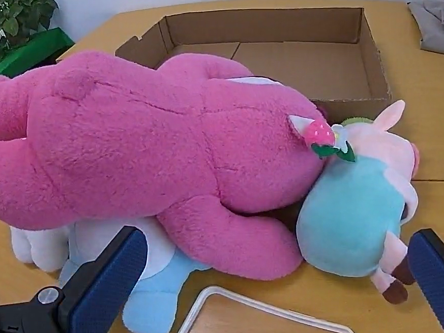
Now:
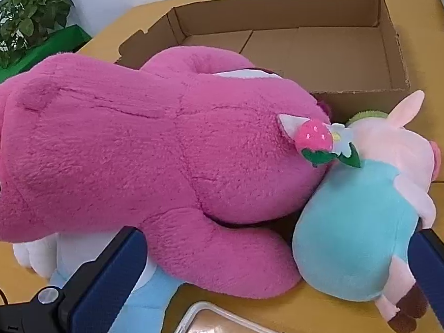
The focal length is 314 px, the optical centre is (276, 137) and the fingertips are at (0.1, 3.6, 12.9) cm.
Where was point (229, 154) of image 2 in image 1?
[248, 148]
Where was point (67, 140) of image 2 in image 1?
[108, 128]
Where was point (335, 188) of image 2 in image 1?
[335, 179]
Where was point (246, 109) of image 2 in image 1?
[263, 109]
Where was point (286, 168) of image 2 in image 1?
[295, 161]
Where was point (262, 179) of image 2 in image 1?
[276, 169]
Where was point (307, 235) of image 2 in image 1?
[311, 220]
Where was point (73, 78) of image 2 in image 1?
[107, 73]
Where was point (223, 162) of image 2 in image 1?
[243, 154]
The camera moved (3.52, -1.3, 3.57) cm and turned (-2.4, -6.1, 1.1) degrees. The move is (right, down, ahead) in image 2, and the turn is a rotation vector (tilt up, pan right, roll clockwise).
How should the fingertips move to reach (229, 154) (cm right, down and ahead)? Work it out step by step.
In image 1: (248, 148)
Lens distortion: small
With the camera's turn undone = (248, 148) rotated by (2.4, 6.1, -1.1) degrees = (282, 135)
Parallax in x = 282 - 229 = 53 px
Pixels from centre = 282 - 276 = 6 px
Depth = (focal length * move right - pixels from centre * move ahead) / parallax = (314 * 3.52 - 6 * 3.57) / 53 = (1105.28 - 21.42) / 53 = 1083.86 / 53 = 20.5 cm
Right of the camera = (x - centre x) * depth / focal length = (229 - 276) * 20.5 / 314 = -3.1 cm
Down from the camera = (y - centre y) * depth / focal length = (154 - 137) * 20.5 / 314 = 1.1 cm
From the fingertips = (right, down, depth) - fingertips = (-3.1, 1.1, 20.5) - (0.1, 3.6, 12.9) = (-3.2, -2.5, 7.6) cm
Would the fingertips close on that exact spot? no
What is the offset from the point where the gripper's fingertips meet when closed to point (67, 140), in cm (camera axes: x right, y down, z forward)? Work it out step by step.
In image 1: (108, 128)
Lens distortion: too large to triangulate
Estimated depth ≈ 15.7 cm
Right of the camera ≈ -12.5 cm
Down from the camera ≈ 0.2 cm
From the fingertips = (right, down, depth) - fingertips = (-12.5, 0.2, 15.7) - (0.1, 3.6, 12.9) = (-12.6, -3.4, 2.8) cm
Would the fingertips close on that exact spot? no
